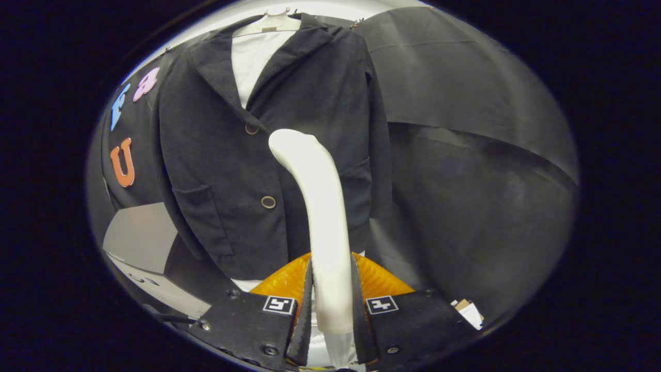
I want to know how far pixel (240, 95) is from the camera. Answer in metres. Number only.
0.162
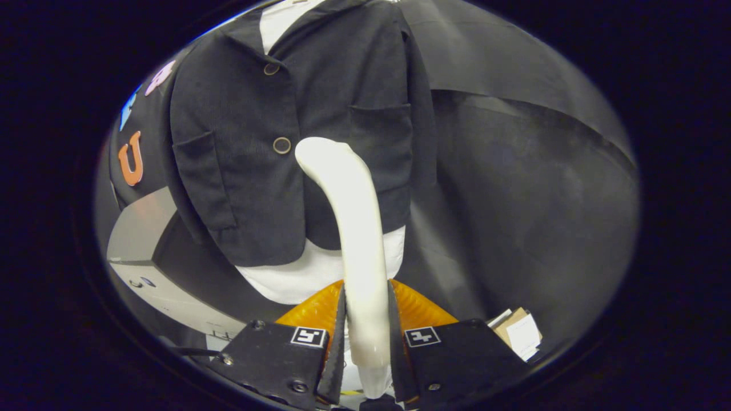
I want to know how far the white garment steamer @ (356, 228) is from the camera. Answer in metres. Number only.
0.126
